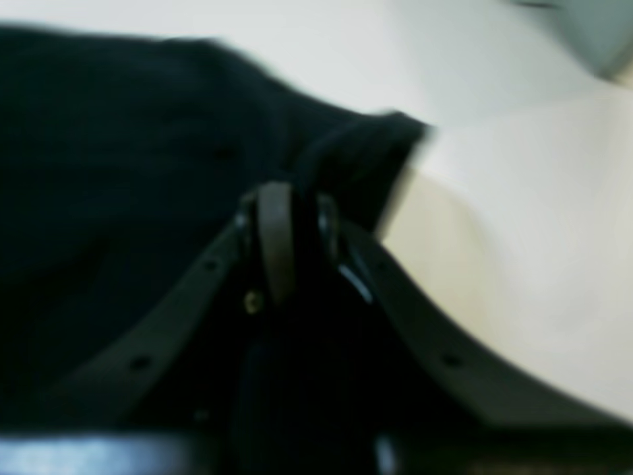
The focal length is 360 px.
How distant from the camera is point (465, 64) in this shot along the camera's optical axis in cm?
31.1

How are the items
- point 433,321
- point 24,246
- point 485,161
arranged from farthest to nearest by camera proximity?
1. point 485,161
2. point 24,246
3. point 433,321

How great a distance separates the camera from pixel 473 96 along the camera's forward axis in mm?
296

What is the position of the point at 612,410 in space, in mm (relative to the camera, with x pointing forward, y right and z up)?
(208, 166, -97)

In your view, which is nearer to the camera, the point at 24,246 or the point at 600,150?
the point at 24,246

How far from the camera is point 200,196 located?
20.2 cm

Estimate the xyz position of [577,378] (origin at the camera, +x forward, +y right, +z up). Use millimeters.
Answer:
(212, 149, -81)

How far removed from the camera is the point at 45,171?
0.20m

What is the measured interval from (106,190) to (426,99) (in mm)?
237

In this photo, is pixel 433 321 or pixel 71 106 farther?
pixel 71 106

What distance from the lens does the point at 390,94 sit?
0.929 feet

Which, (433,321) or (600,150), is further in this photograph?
(600,150)

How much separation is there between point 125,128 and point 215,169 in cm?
6.4

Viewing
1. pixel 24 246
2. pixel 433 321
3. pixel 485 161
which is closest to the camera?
pixel 433 321

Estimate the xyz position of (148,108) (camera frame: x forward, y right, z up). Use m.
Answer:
(0.222, -0.106, 0.081)

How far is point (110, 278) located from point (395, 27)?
0.30m

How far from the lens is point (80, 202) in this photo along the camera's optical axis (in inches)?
7.51

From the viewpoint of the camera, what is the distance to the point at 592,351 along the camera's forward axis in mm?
221

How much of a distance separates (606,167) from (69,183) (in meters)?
0.37

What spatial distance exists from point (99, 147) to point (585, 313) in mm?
312

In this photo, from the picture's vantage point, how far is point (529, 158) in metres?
0.28

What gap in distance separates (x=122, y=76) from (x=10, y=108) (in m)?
0.07

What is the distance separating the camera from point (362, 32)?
30.8 cm
